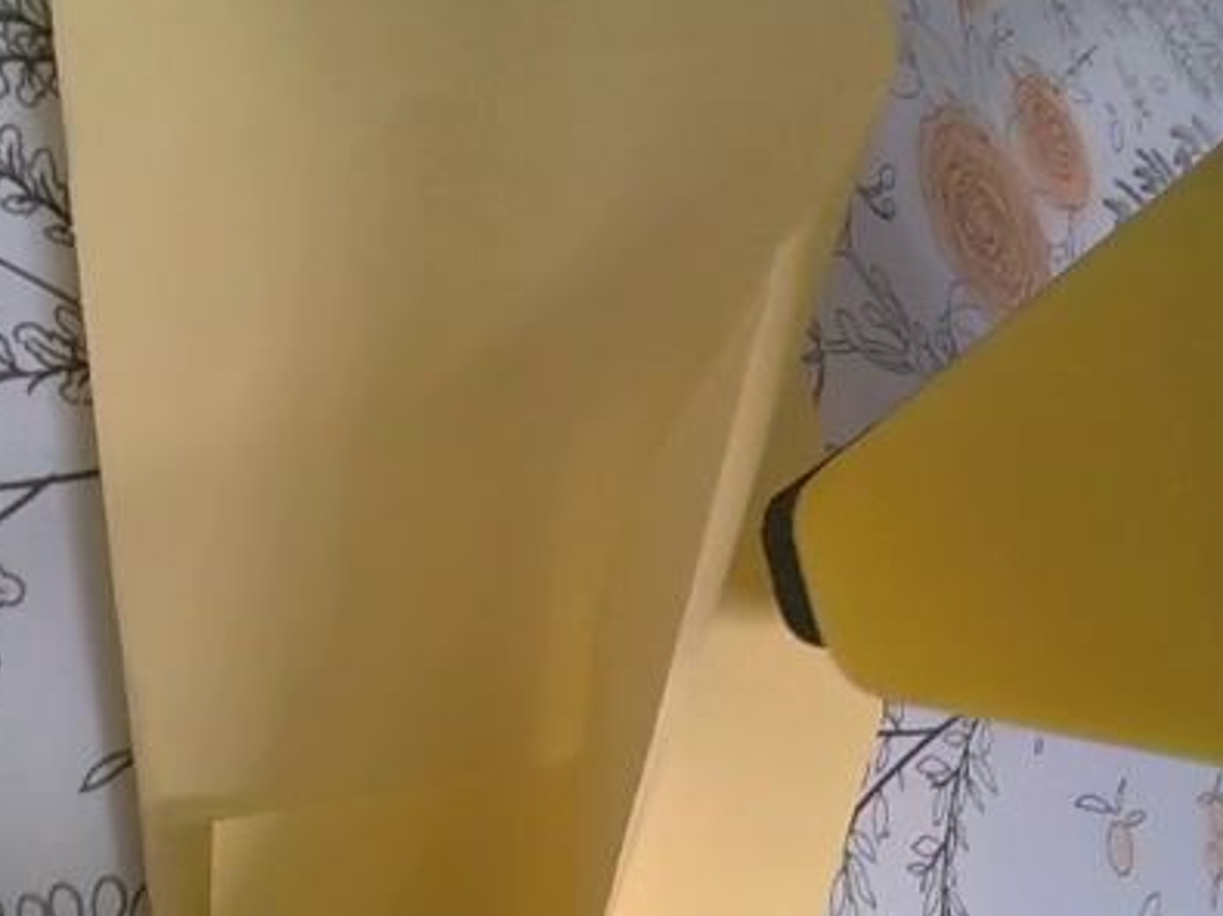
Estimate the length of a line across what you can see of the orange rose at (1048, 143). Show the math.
Real size ≈ 2.6 cm
Opposite edges: (1026, 75), (1070, 207)
Apparent size = sqrt((1070 - 1026)^2 + (207 - 75)^2) = 139 px
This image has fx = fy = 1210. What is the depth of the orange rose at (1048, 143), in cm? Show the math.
Distance = focal length * real size / apparent size = 1210 * 2.6 / 139 = 22.6 cm
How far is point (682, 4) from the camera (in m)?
0.148
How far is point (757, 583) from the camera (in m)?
0.137
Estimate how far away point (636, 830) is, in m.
0.115
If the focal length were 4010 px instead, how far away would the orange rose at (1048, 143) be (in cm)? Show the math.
Distance = focal length * real size / apparent size = 4010 * 2.6 / 139 = 75.0 cm
